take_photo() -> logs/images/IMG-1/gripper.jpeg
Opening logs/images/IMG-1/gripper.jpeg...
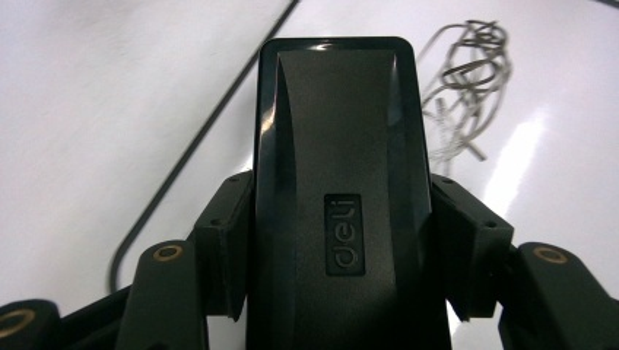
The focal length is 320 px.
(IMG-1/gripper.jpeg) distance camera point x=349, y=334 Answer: 0.070 m.
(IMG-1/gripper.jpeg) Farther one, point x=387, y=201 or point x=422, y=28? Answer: Point x=422, y=28.
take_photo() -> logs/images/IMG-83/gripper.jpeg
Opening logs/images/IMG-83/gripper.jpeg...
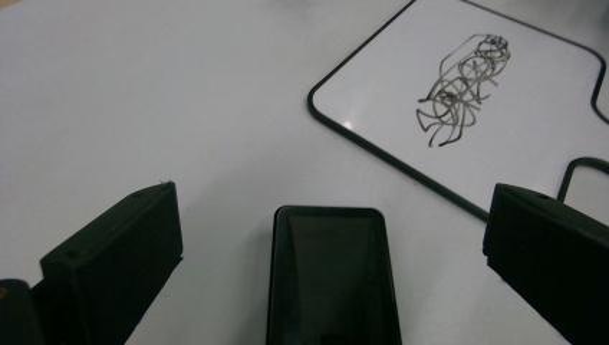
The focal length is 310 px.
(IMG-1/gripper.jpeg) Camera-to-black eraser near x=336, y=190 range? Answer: 0.079 m.
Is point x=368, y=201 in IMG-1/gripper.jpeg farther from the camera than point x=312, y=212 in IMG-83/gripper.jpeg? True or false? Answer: False.
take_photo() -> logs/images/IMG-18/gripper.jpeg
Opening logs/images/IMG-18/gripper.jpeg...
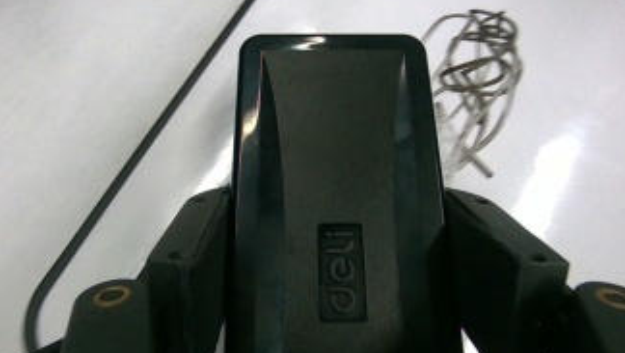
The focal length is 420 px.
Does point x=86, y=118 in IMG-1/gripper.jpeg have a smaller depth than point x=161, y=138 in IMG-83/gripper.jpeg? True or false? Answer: True.
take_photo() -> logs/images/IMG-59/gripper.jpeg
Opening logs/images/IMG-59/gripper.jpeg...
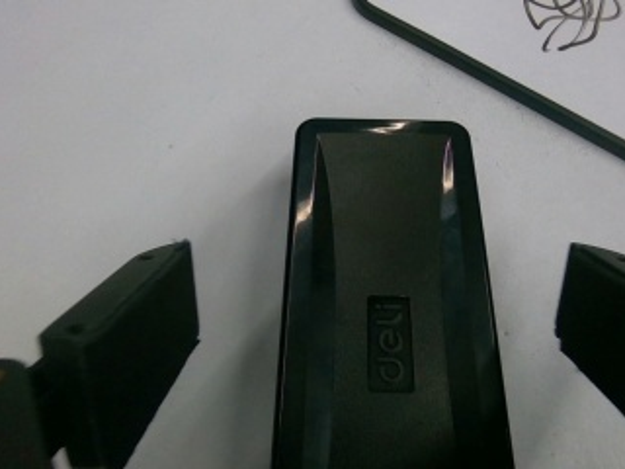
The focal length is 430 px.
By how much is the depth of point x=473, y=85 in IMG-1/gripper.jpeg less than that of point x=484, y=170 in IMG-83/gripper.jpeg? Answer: 0.057 m.
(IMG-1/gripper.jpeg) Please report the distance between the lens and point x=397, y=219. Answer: 0.077 m.
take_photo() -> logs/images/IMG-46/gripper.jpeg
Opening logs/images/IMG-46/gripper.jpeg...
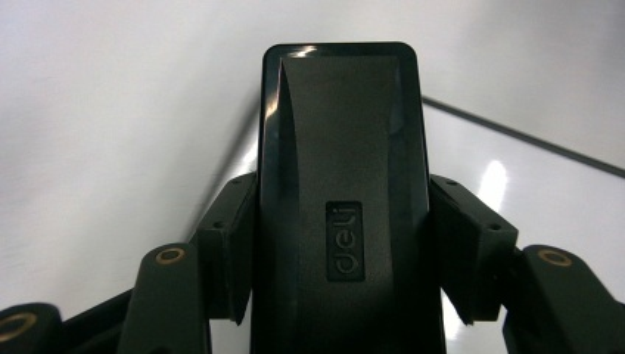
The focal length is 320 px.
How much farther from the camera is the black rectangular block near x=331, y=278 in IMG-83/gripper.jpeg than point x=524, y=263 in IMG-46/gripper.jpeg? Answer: 0.064 m.
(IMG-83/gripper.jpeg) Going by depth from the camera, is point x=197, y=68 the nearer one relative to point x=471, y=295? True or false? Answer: False.
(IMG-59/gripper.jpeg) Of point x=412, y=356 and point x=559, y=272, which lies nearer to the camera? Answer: Point x=412, y=356.
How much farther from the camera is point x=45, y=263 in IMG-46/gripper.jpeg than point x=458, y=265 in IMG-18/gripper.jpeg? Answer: 0.048 m.
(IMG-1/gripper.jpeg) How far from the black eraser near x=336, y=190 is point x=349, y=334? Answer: 0.033 m.
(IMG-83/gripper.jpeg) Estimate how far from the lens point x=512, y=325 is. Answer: 0.143 m.
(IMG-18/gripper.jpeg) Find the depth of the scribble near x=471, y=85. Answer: 0.144 m.
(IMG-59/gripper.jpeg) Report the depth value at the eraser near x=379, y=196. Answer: 0.111 m.
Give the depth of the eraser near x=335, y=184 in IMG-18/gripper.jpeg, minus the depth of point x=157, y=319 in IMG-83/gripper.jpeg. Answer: -0.055 m.
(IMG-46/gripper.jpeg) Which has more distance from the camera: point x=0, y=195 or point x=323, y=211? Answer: Point x=0, y=195.
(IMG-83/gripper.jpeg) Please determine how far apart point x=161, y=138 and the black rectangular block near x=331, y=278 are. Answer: 0.135 m.
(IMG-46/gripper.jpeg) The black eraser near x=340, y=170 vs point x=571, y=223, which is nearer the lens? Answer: The black eraser near x=340, y=170.
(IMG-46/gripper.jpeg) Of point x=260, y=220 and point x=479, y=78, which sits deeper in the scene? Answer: Point x=479, y=78.
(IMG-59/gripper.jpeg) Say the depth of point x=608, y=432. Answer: 0.110 m.
